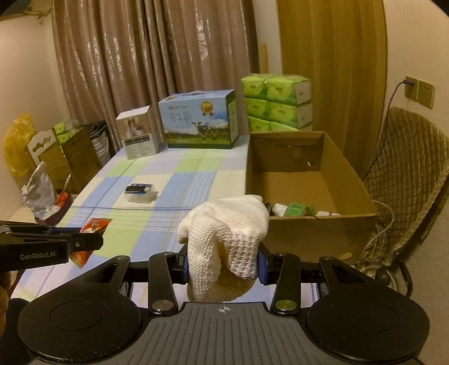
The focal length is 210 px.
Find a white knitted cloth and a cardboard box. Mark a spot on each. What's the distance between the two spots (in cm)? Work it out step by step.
White knitted cloth: pixel (223, 232), depth ≈ 11.5 cm
Cardboard box: pixel (137, 128), depth ≈ 72.5 cm
Gap across the image ≈ 42.1 cm
Depth gap = 72.5 - 11.5 = 61.0 cm
Distance = √(gap across the image² + depth gap²) = √(42.1² + 61.0²) = 74.1 cm
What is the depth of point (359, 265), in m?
0.49
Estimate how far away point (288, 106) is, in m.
0.63
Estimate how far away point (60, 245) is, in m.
0.13
